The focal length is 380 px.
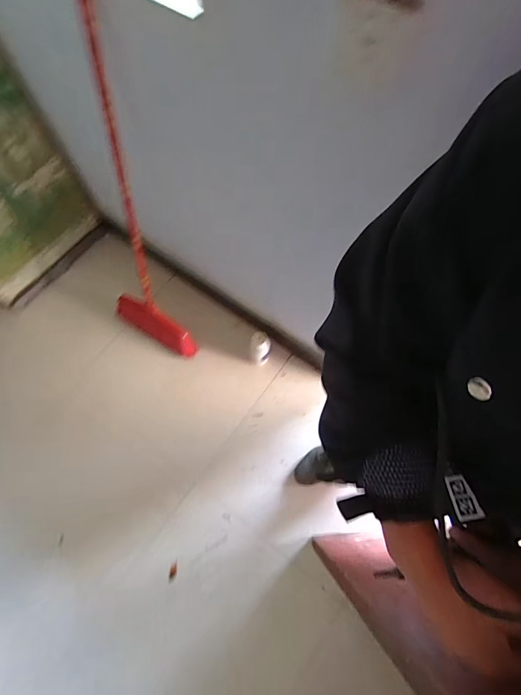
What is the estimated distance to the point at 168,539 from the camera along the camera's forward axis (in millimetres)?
1166

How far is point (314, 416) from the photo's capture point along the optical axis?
130.5 centimetres

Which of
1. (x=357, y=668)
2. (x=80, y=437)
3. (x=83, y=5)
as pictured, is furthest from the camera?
(x=80, y=437)

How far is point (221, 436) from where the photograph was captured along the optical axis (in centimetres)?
129.5

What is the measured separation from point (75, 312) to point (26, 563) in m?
0.808

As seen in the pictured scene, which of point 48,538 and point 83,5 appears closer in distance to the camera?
point 83,5

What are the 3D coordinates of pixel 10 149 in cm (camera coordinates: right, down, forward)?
(-70.6, -55.8, 106.6)

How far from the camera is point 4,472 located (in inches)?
47.15

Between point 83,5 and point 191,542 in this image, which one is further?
point 191,542

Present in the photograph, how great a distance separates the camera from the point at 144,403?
52.54 inches

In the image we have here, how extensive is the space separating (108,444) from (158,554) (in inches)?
15.20

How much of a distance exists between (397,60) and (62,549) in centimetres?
138.2

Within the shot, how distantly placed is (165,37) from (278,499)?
1.179 m

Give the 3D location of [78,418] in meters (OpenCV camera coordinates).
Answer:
(-0.626, 0.242, 1.295)

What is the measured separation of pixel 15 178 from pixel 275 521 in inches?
51.97

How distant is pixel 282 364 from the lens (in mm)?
1349

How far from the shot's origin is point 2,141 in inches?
40.90

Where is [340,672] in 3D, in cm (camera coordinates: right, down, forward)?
(23.0, 93.5, 108.6)

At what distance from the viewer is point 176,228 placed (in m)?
1.131

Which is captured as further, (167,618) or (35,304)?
(35,304)

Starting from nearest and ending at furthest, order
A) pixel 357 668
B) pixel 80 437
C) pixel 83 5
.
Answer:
1. pixel 83 5
2. pixel 357 668
3. pixel 80 437

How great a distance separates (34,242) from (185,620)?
1.294m

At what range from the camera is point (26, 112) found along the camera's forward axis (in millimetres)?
1011
